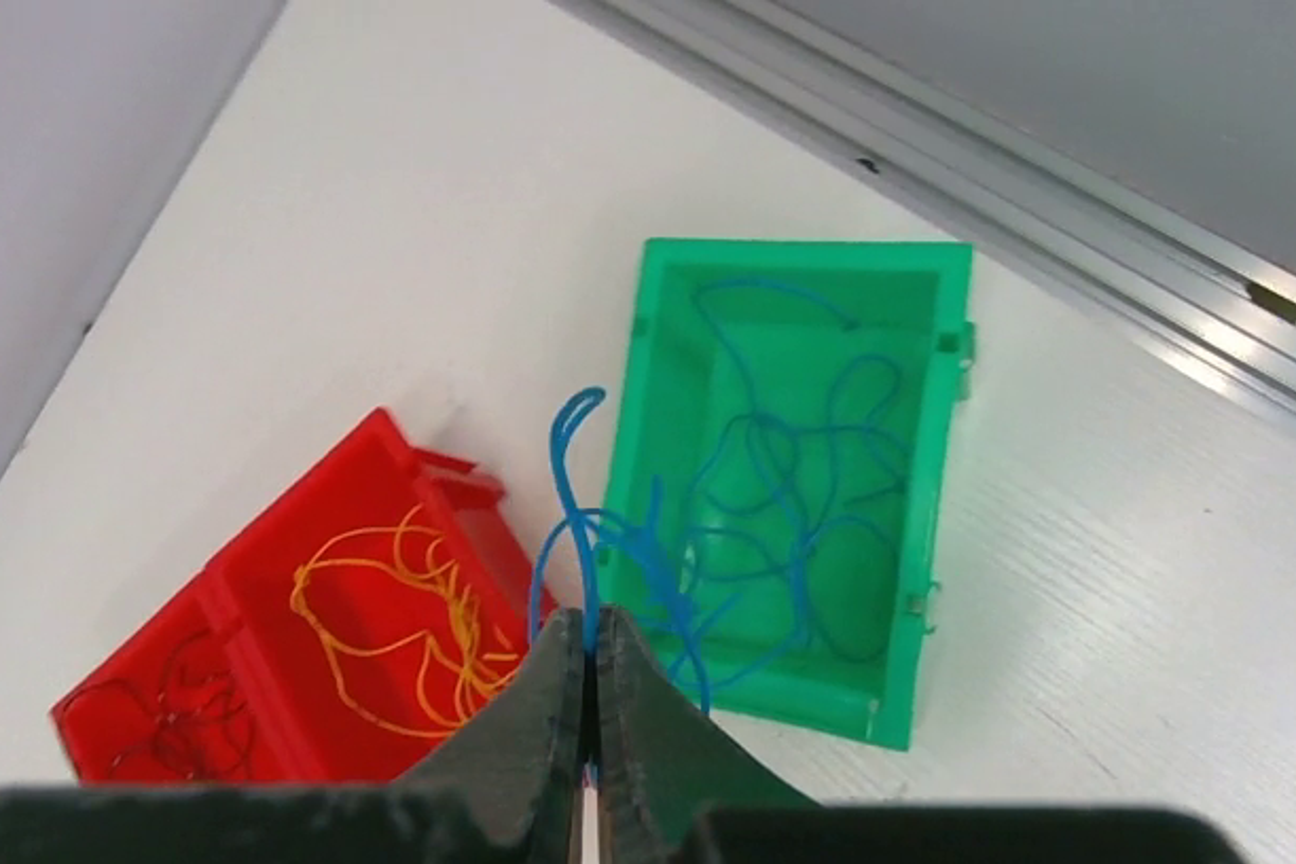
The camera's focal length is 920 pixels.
Operator: Could you estimate how far the green plastic bin at (833, 682) is from the camera?
[A] 34.9 centimetres [B] 16.3 centimetres [C] 160.7 centimetres [D] 74.9 centimetres
Robot: [A] 34.9 centimetres
Operator: Need to know how long the green plastic bin at (833, 682) is before moving on.
[A] 18.0 centimetres [B] 8.7 centimetres [C] 2.0 centimetres [D] 4.2 centimetres
Robot: [A] 18.0 centimetres
Operator: Teleop here, how wide is the green plastic bin at (833, 682) so I can set the jaws?
[A] 2.8 centimetres [B] 1.4 centimetres [C] 11.8 centimetres [D] 5.8 centimetres
Robot: [C] 11.8 centimetres
